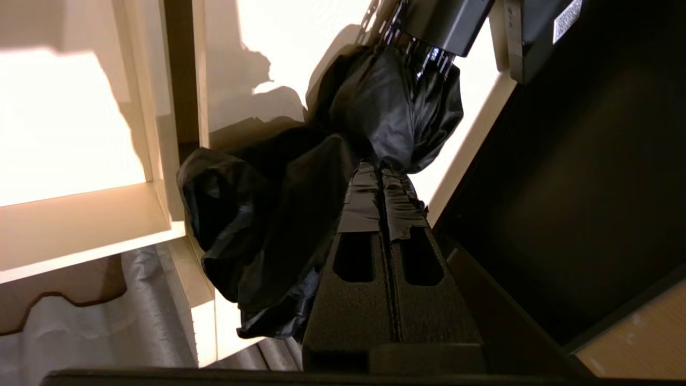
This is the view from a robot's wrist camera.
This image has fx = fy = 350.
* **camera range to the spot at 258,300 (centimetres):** 19.0
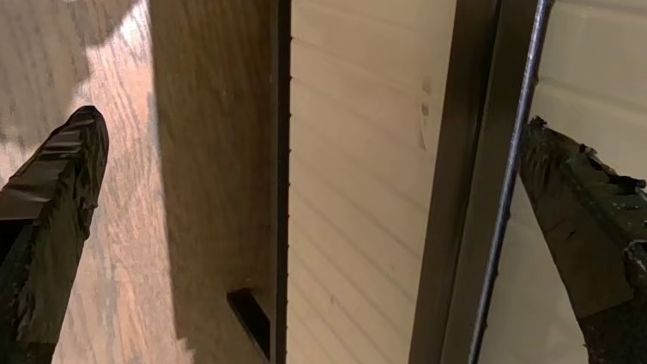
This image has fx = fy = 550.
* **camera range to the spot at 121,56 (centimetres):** 35.3
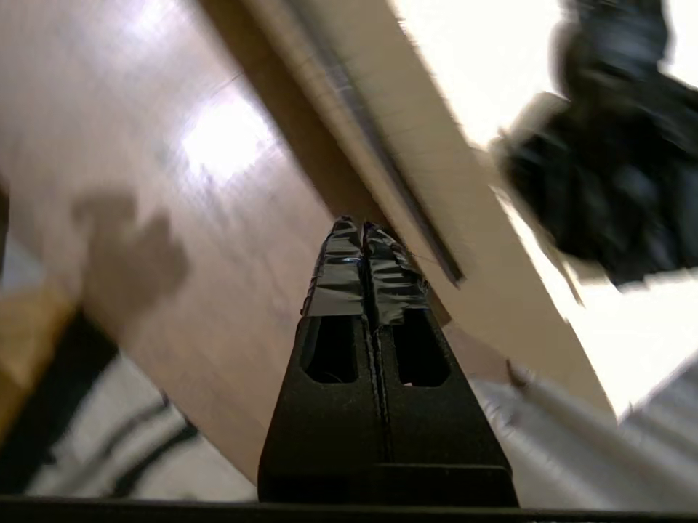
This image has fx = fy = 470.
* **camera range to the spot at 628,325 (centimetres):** 43.6
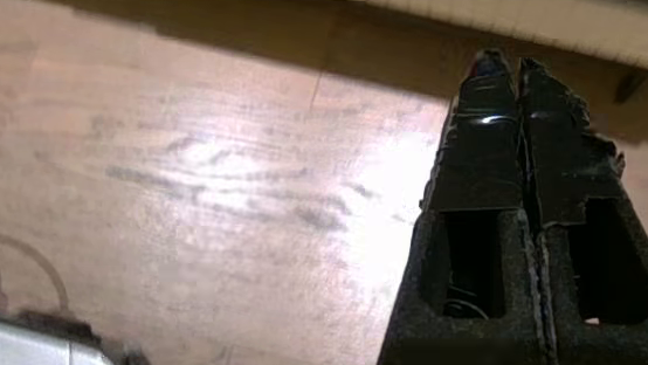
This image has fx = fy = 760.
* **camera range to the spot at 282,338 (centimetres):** 79.2
